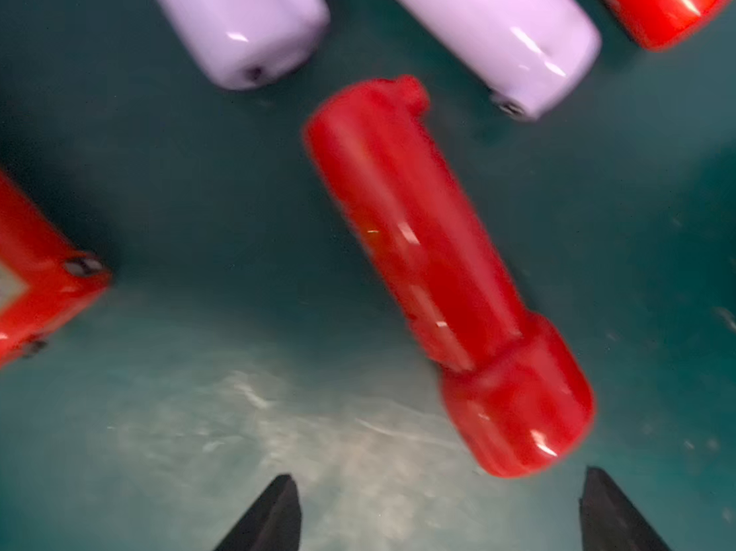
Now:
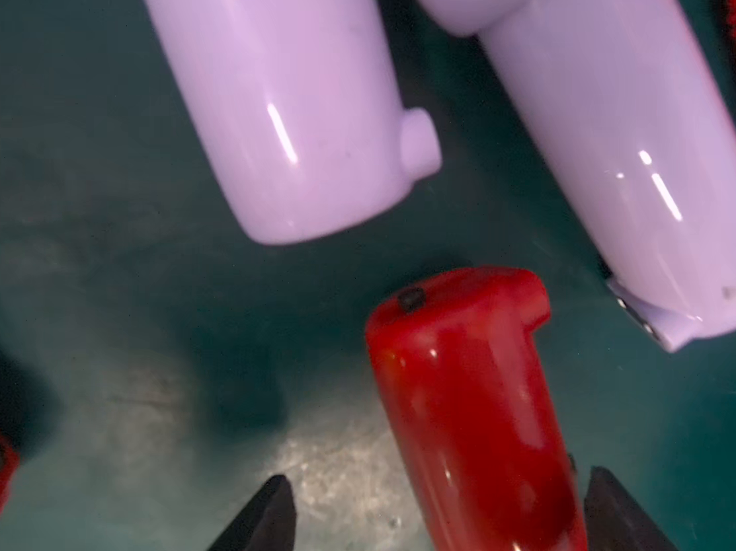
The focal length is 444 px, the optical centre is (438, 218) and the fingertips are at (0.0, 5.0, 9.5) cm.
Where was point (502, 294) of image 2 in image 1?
[383, 88]
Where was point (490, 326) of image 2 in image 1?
[379, 101]
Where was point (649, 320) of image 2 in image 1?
[512, 100]
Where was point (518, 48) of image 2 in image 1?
out of view
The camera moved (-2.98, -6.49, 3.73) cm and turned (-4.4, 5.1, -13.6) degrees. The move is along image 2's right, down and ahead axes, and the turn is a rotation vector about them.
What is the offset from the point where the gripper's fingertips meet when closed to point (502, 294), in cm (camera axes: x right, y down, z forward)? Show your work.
In image 1: (383, 88)
Lens distortion: small
With the camera's turn undone = (383, 88) rotated by (4.4, -5.1, 13.6) degrees = (378, 34)
Parallax in y = 34 - 294 = -260 px
Pixels from centre = 34 - 218 = -184 px
Depth = (focal length × move down - pixels from centre × move ahead) / parallax = (444 × (-6.49) - (-184) × 3.73) / (-260) = (-2881.56 - (-686.32)) / (-260) = -2195.24 / (-260) = 8.4 cm
Right of the camera = (x - centre x) × depth / focal length = (502 - 438) × 8.4 / 444 = 1.2 cm
Down from the camera = (y - centre y) × depth / focal length = (294 - 218) × 8.4 / 444 = 1.4 cm
Offset = (right, down, depth) - fingertips = (1.2, 1.4, 8.4) - (0.0, 5.0, 9.5) = (1.2, -3.6, -1.1) cm
Between the fingers? no
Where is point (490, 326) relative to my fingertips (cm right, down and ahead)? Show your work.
In image 1: (379, 101)
Lens distortion: small
With the camera's turn undone = (379, 101) rotated by (4.4, -5.1, 13.6) degrees = (371, 46)
Parallax in y = 46 - 326 = -280 px
Pixels from centre = 46 - 218 = -172 px
Depth = (focal length × move down - pixels from centre × move ahead) / parallax = (444 × (-6.49) - (-172) × 3.73) / (-280) = (-2881.56 - (-641.56)) / (-280) = -2240 / (-280) = 8.0 cm
Right of the camera ≈ 0.9 cm
Down from the camera ≈ 1.8 cm
Offset = (right, down, depth) - fingertips = (0.9, 1.8, 8.0) - (0.0, 5.0, 9.5) = (0.9, -3.2, -1.5) cm
Between the fingers? no
